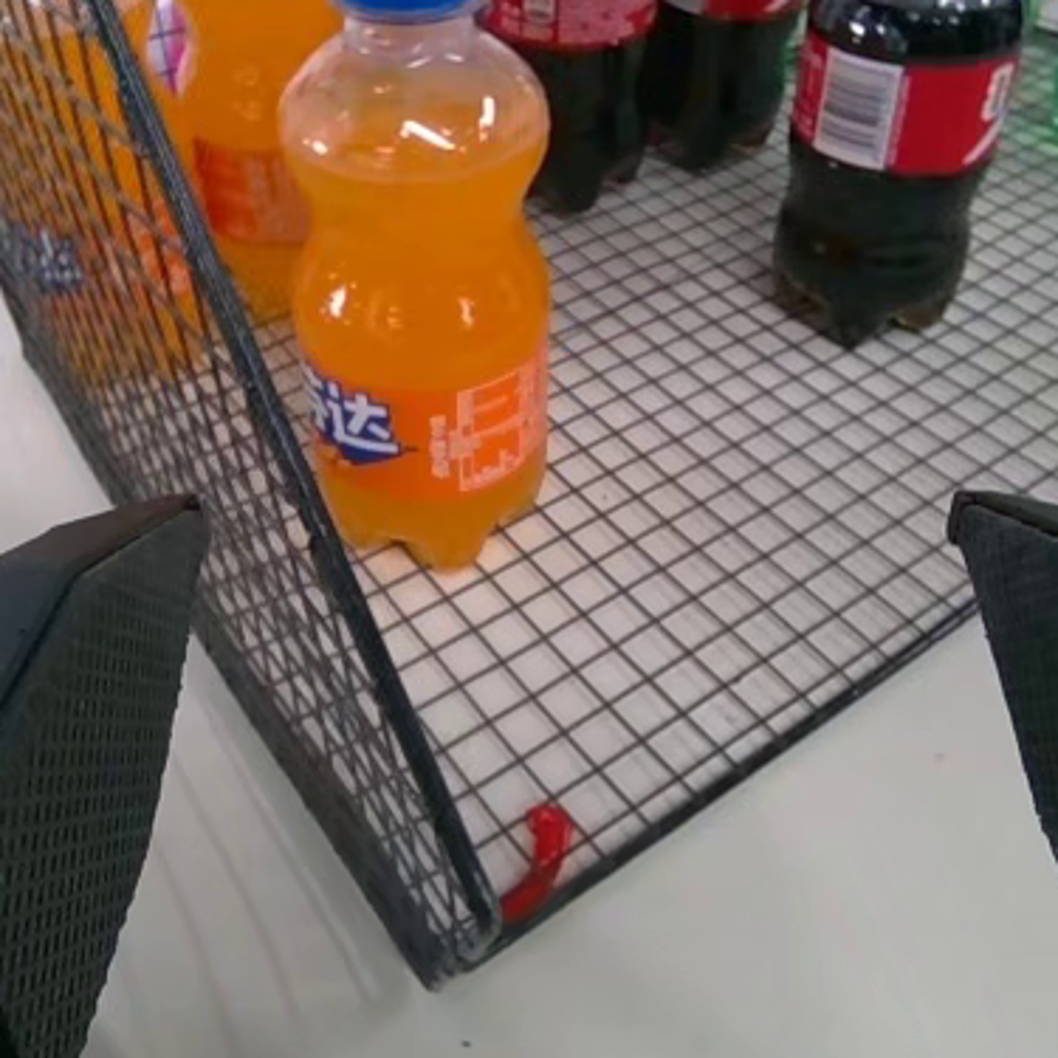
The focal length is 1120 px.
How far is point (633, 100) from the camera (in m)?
0.39
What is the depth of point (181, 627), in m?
0.10
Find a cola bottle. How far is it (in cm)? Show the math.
Position in the image: (915, 21)
Endpoints: (805, 45), (1010, 84)
Apparent size = √((1010 - 805)² + (84 - 45)²) = 209 px
Physical size ≈ 5.6 cm
Depth = focal length × physical size / apparent size = 1120 × 5.6 / 209 = 30.0 cm
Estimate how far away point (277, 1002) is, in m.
0.21
